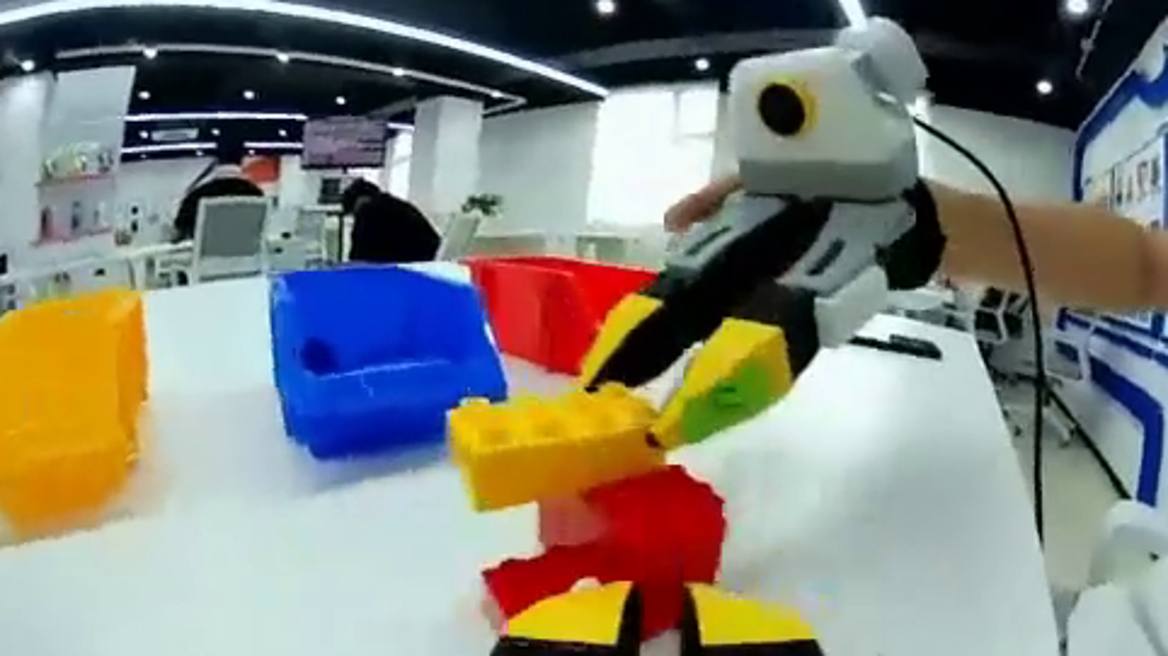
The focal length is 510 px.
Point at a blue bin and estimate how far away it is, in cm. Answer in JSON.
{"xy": [381, 347], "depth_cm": 33.9}
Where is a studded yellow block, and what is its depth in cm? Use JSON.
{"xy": [527, 449], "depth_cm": 13.1}
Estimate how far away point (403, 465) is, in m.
0.222
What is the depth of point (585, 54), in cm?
432.1
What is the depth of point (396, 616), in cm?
12.9
